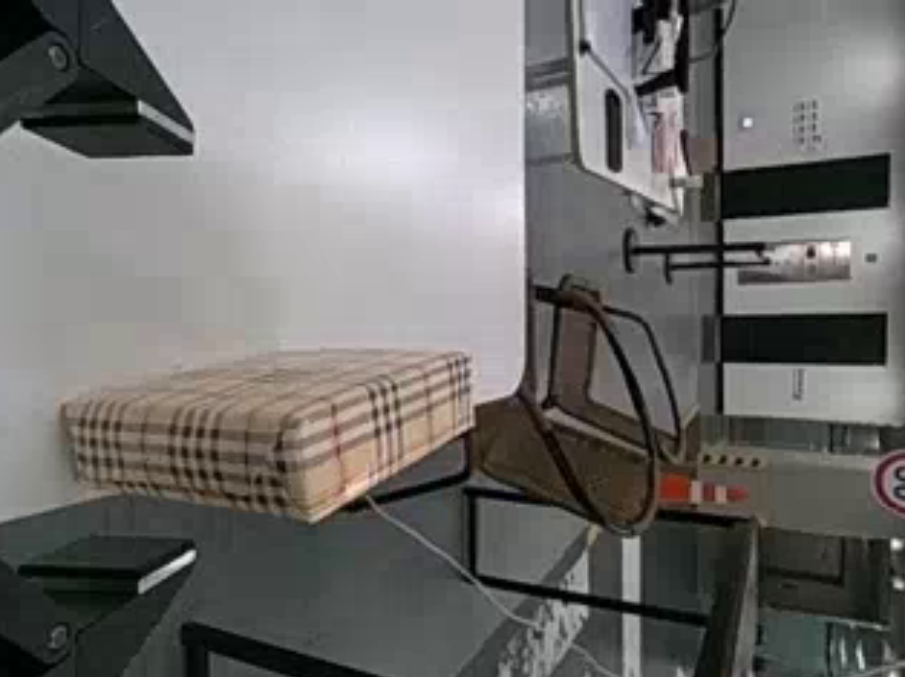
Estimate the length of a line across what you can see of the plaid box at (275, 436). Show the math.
True size ≈ 12.8 cm
Endpoints: (70, 436), (456, 436)
Apparent size = 456 − 70 = 386 px
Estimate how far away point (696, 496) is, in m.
4.54
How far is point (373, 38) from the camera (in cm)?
37.1
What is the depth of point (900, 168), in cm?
859.9
